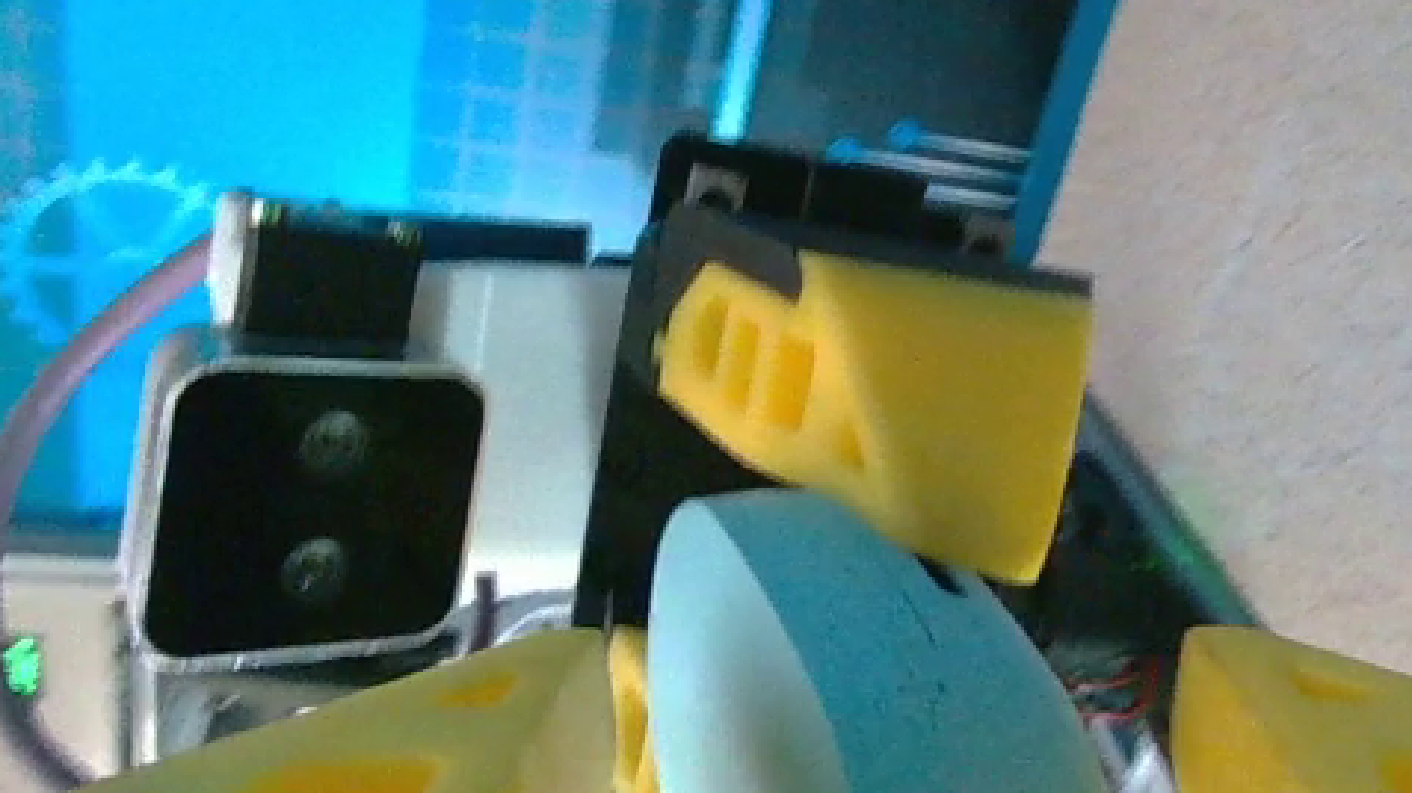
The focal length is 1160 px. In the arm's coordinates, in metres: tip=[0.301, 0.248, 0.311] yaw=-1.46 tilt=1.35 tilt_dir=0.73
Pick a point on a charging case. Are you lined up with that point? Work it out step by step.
Charging case: pixel (859, 723)
Spot straight below the gripper: (894, 687)
Gap right in the image ≈ 0.008 m (as if seen from straight overhead; perspective puts the point's pixel left of the landing spot)
Gap up in the image ≈ -0.004 m
Image right, in the arm's axes = (cos(yaw), sin(yaw)) = (cos(-1.46), sin(-1.46)) = (0.111, -0.994)
Image up, in the arm's axes = (-sin(yaw), cos(yaw)) = (0.994, 0.111)
Move = gap right × image right + gap up × image up = 0.008 × (0.111, -0.994) + (-0.004) × (0.994, 0.111) = (-0.003, -0.008) m
Target = tip + move = (0.301, 0.248) + (-0.003, -0.008) = (0.298, 0.240) m
Distance to move = √((-0.003)² + (-0.008)²) = 0.009 m
Lined up (within 0.02 m)? 0.009 < 0.02, so yes
